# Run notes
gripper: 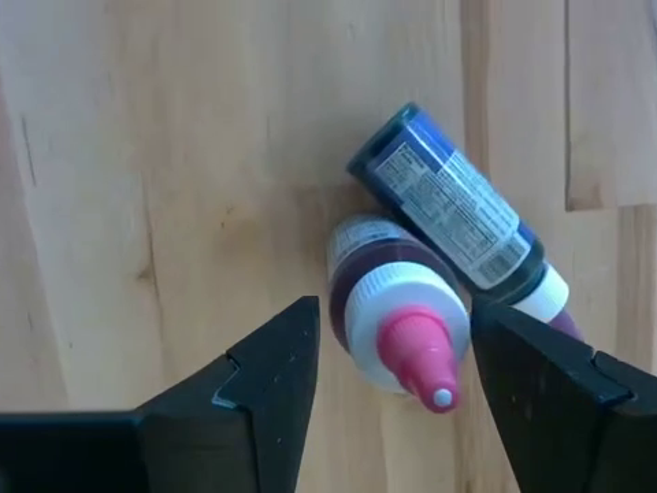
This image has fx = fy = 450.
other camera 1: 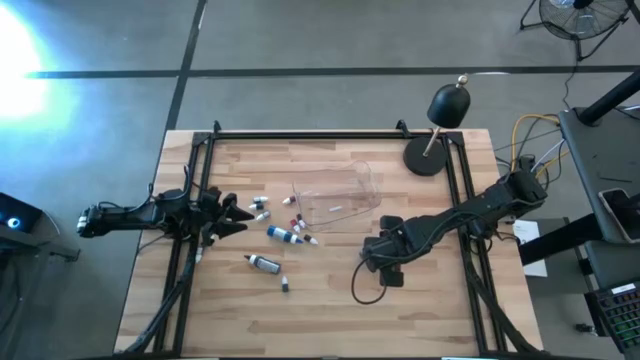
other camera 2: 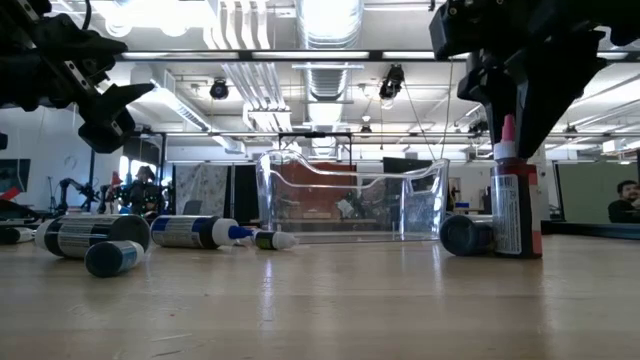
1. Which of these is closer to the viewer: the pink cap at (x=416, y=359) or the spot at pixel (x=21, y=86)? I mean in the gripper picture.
Pretty sure it's the pink cap at (x=416, y=359).
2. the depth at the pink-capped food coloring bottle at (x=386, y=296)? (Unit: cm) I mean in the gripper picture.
Estimated at 9.8cm.
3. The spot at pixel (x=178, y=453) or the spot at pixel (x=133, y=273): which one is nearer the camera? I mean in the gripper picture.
The spot at pixel (x=178, y=453) is the nearer one.
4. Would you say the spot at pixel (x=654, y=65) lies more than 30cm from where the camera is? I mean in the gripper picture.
no
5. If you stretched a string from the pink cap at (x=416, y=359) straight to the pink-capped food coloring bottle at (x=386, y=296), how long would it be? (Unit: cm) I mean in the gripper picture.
Straight line: 1.7cm.
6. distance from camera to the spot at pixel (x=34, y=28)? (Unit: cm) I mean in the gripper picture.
Looks like 17.8cm.
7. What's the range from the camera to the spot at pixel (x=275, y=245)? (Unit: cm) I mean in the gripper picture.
Close to 19.1cm.
